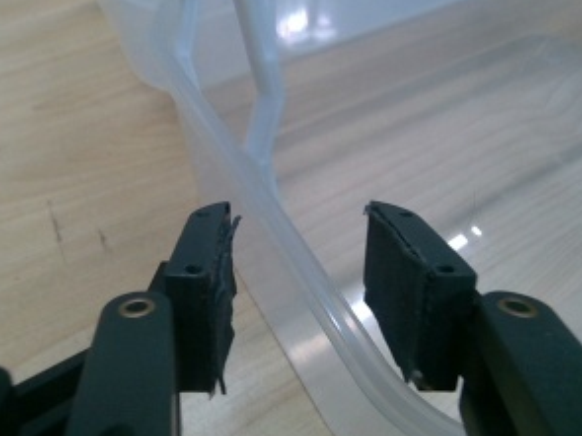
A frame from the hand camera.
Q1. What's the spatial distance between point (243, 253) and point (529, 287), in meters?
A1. About 0.142m

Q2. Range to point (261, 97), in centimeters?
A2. About 12.1cm

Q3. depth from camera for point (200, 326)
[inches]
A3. About 3.0in

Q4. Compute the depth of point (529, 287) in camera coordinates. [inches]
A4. About 8.7in

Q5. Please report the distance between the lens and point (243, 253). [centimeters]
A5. About 21.3cm

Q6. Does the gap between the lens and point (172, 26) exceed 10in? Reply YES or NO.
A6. NO

